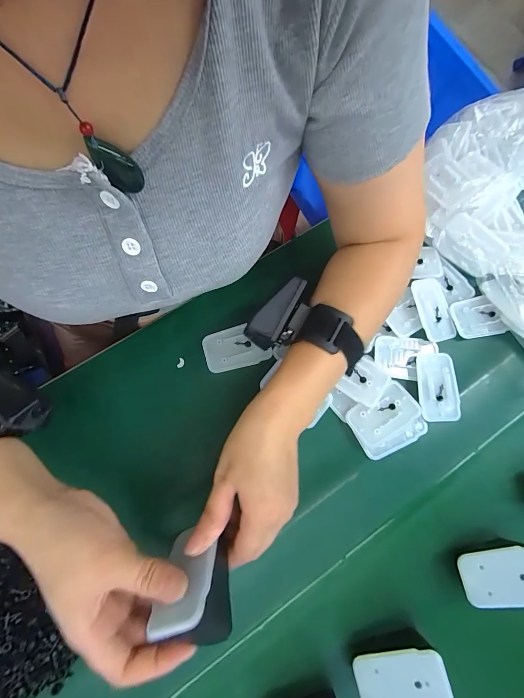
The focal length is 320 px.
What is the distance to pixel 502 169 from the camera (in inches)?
13.93

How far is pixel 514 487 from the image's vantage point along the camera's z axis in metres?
0.325

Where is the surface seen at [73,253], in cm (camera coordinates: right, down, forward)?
(-11.8, -6.0, 20.2)

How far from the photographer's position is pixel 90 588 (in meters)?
0.195

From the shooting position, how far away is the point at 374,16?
15.7cm

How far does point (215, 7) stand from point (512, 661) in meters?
0.770

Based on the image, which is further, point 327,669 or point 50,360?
point 50,360

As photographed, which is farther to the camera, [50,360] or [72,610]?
[50,360]

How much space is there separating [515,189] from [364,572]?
0.442m

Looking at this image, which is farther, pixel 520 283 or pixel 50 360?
pixel 50 360

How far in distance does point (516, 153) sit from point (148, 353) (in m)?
0.466

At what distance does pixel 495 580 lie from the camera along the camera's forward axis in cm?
27.0

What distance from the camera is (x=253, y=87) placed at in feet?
0.549

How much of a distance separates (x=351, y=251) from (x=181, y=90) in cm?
17.7

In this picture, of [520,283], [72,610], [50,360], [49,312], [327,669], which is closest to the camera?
[72,610]

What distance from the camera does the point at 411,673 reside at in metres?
0.249

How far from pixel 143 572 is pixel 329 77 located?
0.316 meters

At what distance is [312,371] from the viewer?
25.0 centimetres

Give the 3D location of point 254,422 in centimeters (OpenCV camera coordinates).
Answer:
(-0.5, 5.5, 24.1)

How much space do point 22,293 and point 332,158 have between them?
22.5 centimetres

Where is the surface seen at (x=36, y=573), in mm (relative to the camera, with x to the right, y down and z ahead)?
(-139, 138, 198)

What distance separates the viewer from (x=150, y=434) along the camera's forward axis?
0.356 m

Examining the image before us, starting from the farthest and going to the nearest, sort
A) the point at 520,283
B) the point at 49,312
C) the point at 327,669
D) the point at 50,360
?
the point at 50,360 → the point at 520,283 → the point at 327,669 → the point at 49,312
